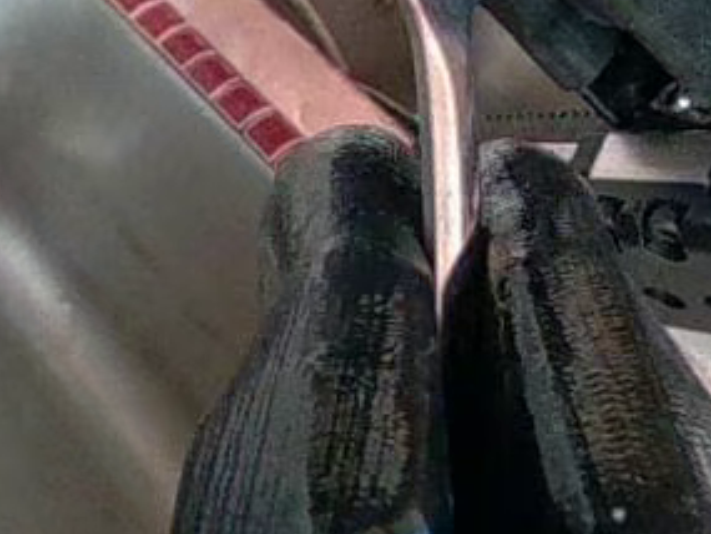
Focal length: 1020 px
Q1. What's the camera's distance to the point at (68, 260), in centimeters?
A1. 47.0 cm.

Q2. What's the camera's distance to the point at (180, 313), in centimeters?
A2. 44.3 cm.

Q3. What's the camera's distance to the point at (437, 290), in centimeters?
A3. 8.0 cm.

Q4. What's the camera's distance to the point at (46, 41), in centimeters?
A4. 45.0 cm.

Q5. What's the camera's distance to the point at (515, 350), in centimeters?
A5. 6.8 cm.

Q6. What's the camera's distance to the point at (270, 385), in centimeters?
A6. 6.4 cm.

